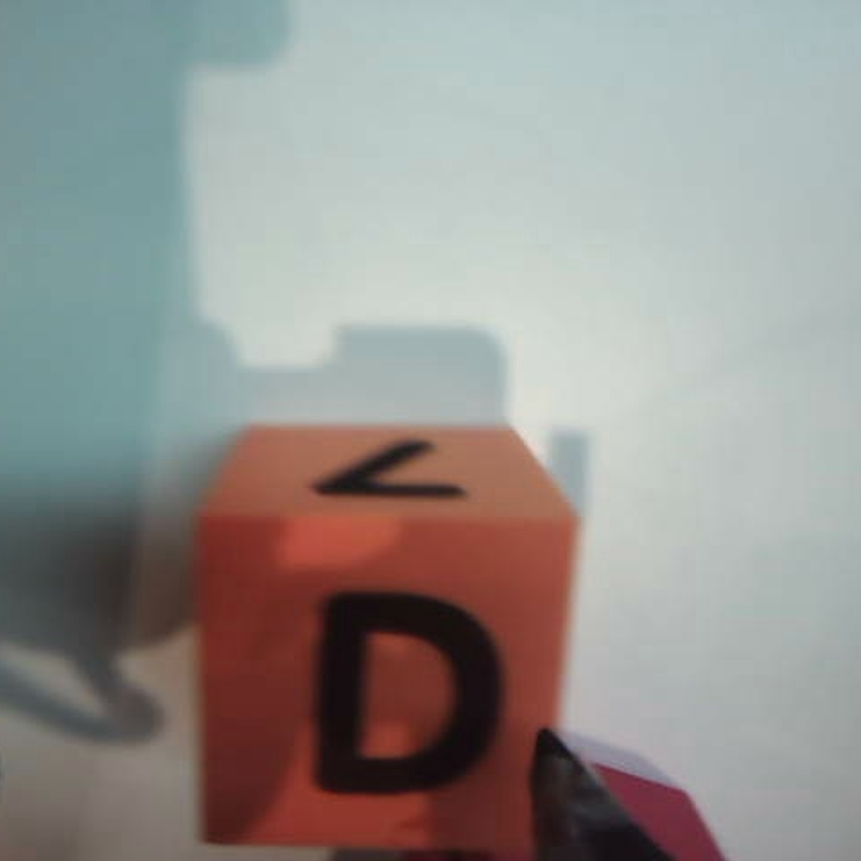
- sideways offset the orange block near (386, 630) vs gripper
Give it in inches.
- About 0.6in right.
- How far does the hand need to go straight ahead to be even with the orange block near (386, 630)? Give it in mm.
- 18mm ahead.
